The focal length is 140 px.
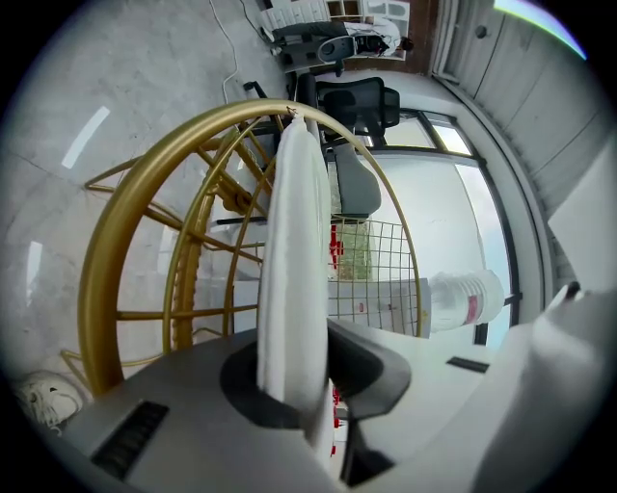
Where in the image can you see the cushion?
[294,271]

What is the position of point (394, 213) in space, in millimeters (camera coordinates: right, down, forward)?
(782, -313, 1171)

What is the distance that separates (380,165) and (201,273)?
171.8 centimetres

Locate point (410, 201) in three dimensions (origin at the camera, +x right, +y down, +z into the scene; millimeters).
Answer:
(954, -432, 1155)

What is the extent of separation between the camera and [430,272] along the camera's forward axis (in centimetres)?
98.9

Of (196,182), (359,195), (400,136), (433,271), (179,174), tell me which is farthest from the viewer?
(400,136)

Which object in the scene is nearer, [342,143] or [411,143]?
[342,143]

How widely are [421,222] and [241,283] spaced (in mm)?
1447

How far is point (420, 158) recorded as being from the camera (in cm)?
120.0

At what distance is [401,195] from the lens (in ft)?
3.89

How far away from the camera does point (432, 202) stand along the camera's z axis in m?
1.10

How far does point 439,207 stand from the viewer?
3.515 ft

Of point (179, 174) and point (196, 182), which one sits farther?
point (196, 182)

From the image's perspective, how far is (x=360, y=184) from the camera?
2.582 ft

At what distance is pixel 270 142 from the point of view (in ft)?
3.22

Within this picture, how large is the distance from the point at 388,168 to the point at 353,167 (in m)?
0.83

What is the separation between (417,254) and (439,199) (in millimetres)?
628

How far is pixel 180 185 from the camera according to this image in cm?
37.0
